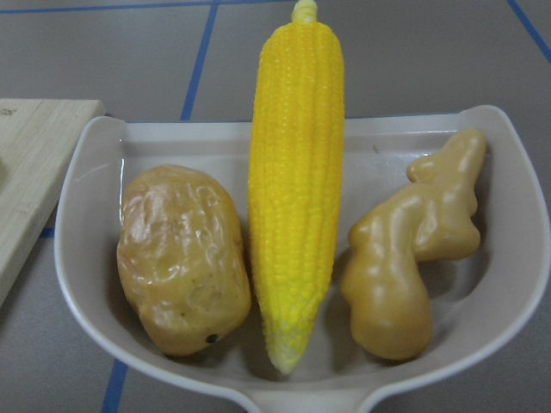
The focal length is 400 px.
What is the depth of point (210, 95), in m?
0.434
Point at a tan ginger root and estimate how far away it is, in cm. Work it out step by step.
Location: (424, 224)
Edge pixels: (368, 213), (458, 259)
Apparent size = √((458 - 368)² + (259 - 213)²) = 101 px
Actual size ≈ 5.4 cm
Distance = focal length · actual size / apparent size = 400 · 5.4 / 101 = 21.4 cm
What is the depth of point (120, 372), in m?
0.259
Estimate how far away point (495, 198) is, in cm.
23.8
